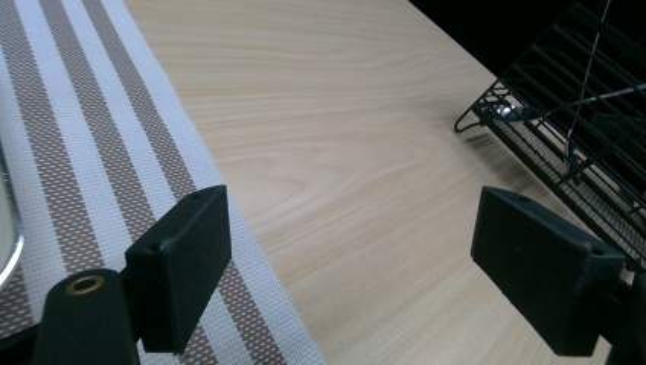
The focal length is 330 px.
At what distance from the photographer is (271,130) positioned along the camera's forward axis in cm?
21.1

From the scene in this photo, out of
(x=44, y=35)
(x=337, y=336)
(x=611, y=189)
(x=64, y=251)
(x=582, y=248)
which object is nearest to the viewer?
(x=582, y=248)

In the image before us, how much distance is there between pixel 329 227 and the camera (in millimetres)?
180

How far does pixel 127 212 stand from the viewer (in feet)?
0.455

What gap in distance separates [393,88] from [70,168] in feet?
0.900

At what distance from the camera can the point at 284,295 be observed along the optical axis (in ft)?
0.473

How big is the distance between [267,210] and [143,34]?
154mm

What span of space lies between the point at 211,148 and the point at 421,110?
0.218m

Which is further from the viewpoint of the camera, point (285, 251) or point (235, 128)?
point (235, 128)

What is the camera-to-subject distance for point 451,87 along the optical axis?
0.400m

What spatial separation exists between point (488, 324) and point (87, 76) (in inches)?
10.15

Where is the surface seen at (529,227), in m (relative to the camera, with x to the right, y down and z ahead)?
(0.049, 0.011, 0.077)

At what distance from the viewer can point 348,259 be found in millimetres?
171

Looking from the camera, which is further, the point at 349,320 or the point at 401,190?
the point at 401,190

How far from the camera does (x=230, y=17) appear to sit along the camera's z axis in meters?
0.283

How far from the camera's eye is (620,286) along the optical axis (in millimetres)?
64

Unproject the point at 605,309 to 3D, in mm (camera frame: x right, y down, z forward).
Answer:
(56, 25, 65)

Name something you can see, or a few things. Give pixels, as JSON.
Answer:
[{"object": "basket", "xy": [562, 130]}]
